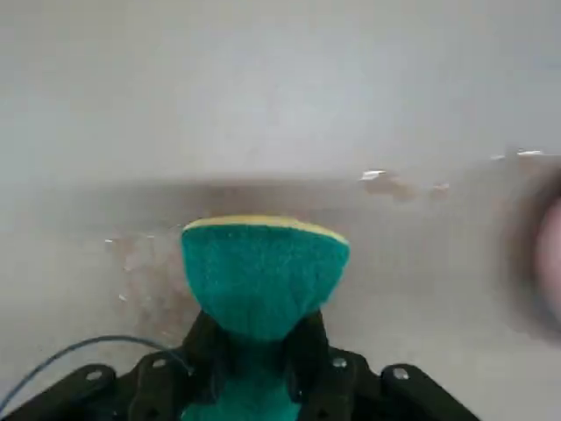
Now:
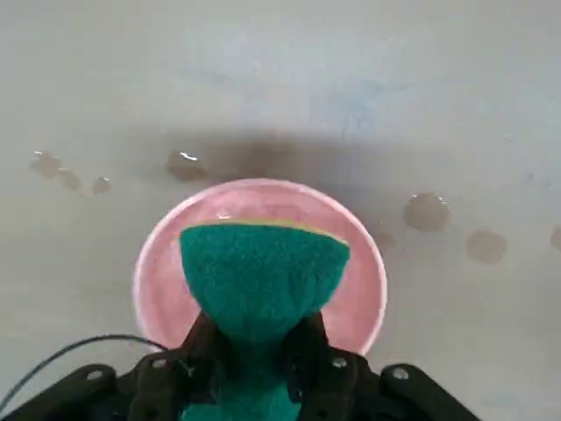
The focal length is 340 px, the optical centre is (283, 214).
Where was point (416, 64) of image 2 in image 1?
out of view
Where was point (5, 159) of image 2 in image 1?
[337, 180]
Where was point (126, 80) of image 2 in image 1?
[459, 83]
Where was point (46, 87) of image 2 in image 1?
[381, 102]
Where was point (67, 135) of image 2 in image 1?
[399, 146]
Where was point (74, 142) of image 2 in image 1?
[406, 152]
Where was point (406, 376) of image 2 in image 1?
on the gripper
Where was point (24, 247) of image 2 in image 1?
[347, 270]
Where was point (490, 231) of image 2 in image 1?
out of view
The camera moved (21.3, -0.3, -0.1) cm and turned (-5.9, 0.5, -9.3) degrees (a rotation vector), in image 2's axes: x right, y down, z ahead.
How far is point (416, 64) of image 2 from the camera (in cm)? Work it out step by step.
Match in image 1: out of view, so can't triangulate
Estimated depth ≈ 19.9 cm
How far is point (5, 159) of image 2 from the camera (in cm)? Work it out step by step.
Match in image 1: (337, 180)
Lens distortion: small
Corrected for the turn = (337, 180) rotated by (5.9, -0.5, 9.3) degrees = (342, 154)
Parallax in x = 342 − 5 = 337 px
Pixels from centre = 342 − 283 = 59 px
Depth = (focal length × move right − pixels from centre × move ahead) / parallax = (340 × 21.3 − 59 × (-0.1)) / 337 = (7242 − (-5.9)) / 337 = 7247.9 / 337 = 21.5 cm
